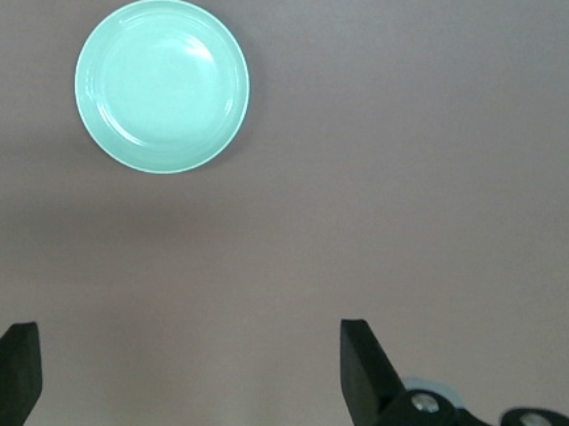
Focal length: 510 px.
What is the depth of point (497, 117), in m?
0.60
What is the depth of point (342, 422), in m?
0.67
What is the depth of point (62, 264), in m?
0.64
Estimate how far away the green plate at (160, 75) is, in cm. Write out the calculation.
True size ~ 19.8 cm
Edges: (75, 86), (249, 86)
Apparent size = 249 - 75 = 174 px
Depth = focal length * true size / apparent size = 510 * 19.8 / 174 = 58.0 cm
